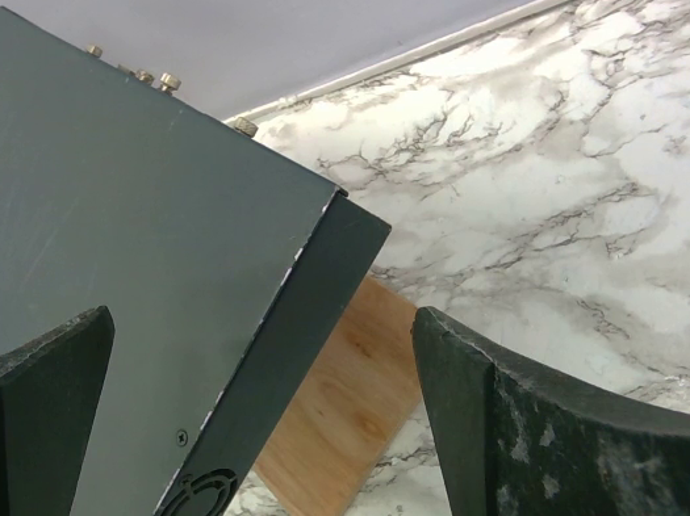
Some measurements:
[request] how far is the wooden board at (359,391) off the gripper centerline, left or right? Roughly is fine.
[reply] 8 centimeters right
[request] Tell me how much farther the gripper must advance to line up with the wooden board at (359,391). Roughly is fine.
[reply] 12 centimeters
